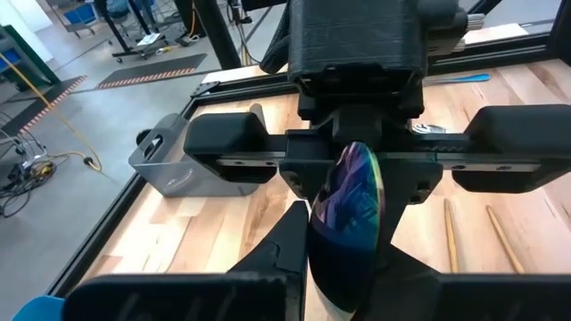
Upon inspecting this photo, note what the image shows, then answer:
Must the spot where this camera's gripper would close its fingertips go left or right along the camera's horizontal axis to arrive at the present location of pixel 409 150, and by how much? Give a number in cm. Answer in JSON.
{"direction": "right", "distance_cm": 5.0}

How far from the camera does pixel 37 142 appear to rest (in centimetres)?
277.3

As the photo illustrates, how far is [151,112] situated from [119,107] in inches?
22.24

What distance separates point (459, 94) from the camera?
0.498 m

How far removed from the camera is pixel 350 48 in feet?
0.342

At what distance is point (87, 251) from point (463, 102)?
0.622 metres

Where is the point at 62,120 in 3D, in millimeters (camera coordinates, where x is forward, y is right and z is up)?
(3099, -2452, 458)

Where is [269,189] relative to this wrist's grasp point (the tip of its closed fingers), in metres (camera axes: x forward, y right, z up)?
(0.324, -0.037, -0.021)

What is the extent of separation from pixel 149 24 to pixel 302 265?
16.889ft

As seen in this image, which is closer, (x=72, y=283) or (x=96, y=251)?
(x=72, y=283)

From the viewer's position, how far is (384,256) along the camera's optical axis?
0.065 m

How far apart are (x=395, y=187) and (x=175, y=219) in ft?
1.256

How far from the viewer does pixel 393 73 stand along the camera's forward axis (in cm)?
10.8

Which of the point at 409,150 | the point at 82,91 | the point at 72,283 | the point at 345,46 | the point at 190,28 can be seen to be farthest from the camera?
the point at 190,28

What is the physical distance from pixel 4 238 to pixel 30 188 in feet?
1.674

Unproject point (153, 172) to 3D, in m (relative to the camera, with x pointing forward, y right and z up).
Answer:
(0.430, -0.201, -0.014)

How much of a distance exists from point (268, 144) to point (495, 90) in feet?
1.601

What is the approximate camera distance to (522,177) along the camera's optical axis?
0.151m

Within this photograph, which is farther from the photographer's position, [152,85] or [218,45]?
[152,85]

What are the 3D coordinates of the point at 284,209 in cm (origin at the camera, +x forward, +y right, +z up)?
(40.0, -0.5, -6.4)

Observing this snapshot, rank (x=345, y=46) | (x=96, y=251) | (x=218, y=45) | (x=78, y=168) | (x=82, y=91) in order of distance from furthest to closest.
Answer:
1. (x=82, y=91)
2. (x=78, y=168)
3. (x=218, y=45)
4. (x=96, y=251)
5. (x=345, y=46)

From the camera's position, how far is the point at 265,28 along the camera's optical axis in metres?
3.481

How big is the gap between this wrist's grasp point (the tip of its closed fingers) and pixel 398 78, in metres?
0.063

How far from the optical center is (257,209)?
41.2 cm

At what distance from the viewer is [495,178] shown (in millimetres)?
158

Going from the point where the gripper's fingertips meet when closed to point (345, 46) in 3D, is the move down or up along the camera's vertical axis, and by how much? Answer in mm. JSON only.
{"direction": "up", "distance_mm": 61}

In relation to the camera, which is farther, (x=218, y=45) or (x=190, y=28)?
(x=190, y=28)
